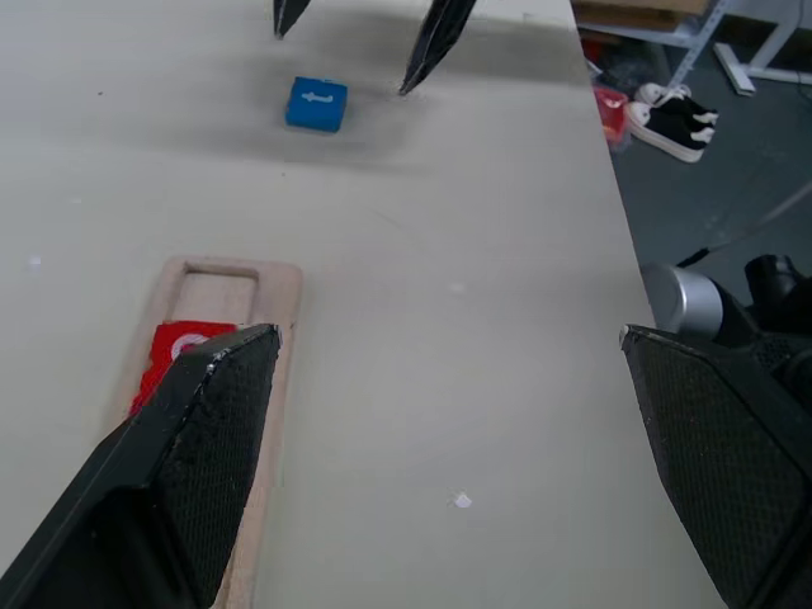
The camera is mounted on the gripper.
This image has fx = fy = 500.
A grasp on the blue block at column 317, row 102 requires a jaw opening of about 1.2 in.
